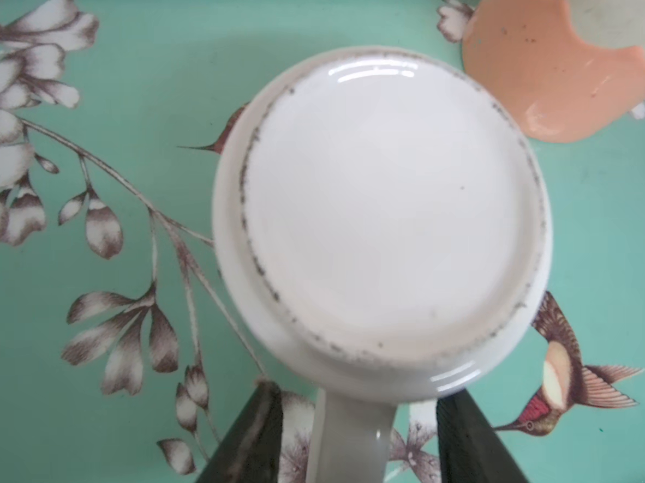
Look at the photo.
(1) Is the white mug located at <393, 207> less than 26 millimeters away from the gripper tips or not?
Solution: No
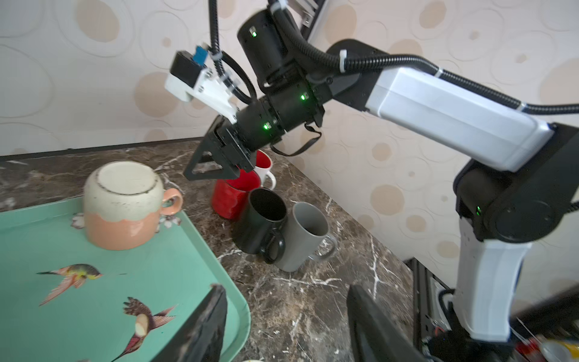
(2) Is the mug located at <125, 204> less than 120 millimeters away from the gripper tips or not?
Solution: No
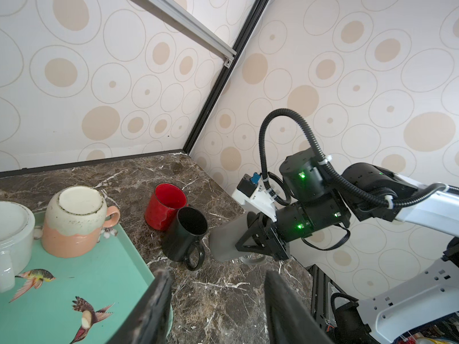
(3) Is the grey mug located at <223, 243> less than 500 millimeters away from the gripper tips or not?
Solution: Yes
